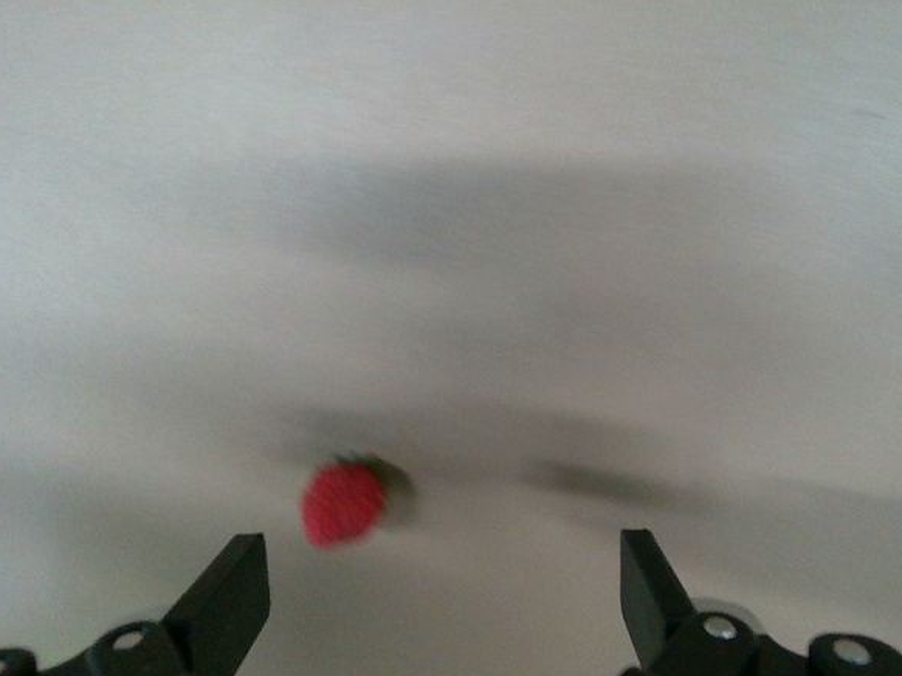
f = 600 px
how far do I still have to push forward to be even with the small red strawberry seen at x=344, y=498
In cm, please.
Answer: 6.1
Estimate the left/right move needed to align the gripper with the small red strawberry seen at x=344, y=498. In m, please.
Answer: 0.041 to the left
